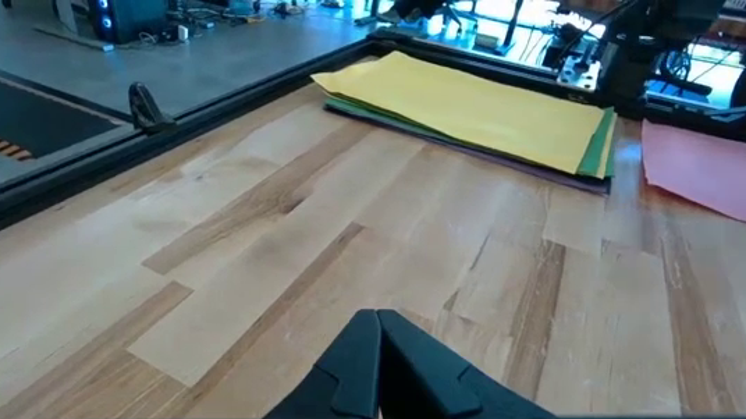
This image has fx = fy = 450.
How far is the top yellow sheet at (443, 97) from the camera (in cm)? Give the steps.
Actual size ~ 30.6 cm
Endpoints: (348, 68), (587, 141)
Size in the image = sqrt((587 - 348)**2 + (141 - 68)**2) = 250 px
Distance from the camera = focal length * actual size / size in the image = 450 * 30.6 / 250 = 55.1 cm
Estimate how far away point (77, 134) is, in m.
2.30
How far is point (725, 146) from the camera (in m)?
0.56
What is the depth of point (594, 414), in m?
0.23
